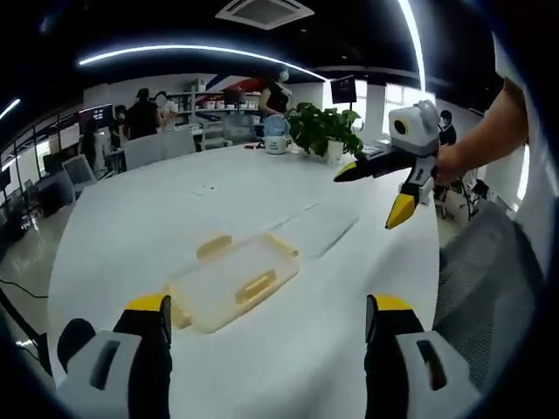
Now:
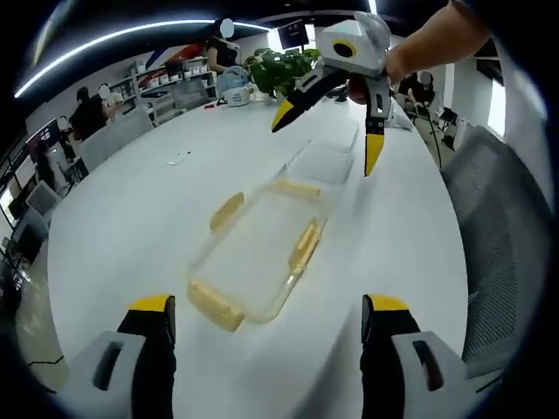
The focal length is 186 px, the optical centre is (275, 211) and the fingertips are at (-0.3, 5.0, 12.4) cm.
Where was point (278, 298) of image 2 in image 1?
[219, 320]
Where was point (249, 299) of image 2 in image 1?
[201, 313]
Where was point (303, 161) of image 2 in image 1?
[297, 223]
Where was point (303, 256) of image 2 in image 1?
[252, 297]
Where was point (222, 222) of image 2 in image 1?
[208, 253]
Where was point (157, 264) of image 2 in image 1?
[149, 267]
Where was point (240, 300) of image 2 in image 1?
[193, 311]
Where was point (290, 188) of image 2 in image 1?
[273, 242]
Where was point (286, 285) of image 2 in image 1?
[231, 313]
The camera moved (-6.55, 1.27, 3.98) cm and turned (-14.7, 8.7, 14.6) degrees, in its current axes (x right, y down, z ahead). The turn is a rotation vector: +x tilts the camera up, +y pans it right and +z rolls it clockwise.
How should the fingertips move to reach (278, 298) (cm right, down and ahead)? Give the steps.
In image 1: (219, 320)
Lens distortion: large, but it mostly cancels out here
Without the rotation = (219, 320) rotated by (14.7, -8.7, -14.6) degrees = (217, 280)
Shift in x = 217 - 278 = -61 px
Pixels from centre = 217 - 275 = -58 px
Depth = (focal length · move right - pixels from centre · move ahead) / shift = (186 · (-6.55) - (-58) · 3.98) / (-61) = (-1218.3 - (-230.84)) / (-61) = -987.46 / (-61) = 16.2 cm
Right of the camera ≈ 0.2 cm
Down from the camera ≈ 8.2 cm
From the fingertips = (right, down, depth) - fingertips = (0.2, 8.2, 16.2) - (-0.3, 5.0, 12.4) = (0.5, 3.2, 3.8) cm
Would the fingertips close on that exact spot? no
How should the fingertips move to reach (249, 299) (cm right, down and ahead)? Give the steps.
In image 1: (201, 313)
Lens distortion: too large to triangulate
Depth by eye ≈ 15.9 cm
Right of the camera ≈ -2.5 cm
Down from the camera ≈ 8.3 cm
From the fingertips = (right, down, depth) - fingertips = (-2.5, 8.3, 15.9) - (-0.3, 5.0, 12.4) = (-2.2, 3.3, 3.5) cm
Would the fingertips close on that exact spot? no
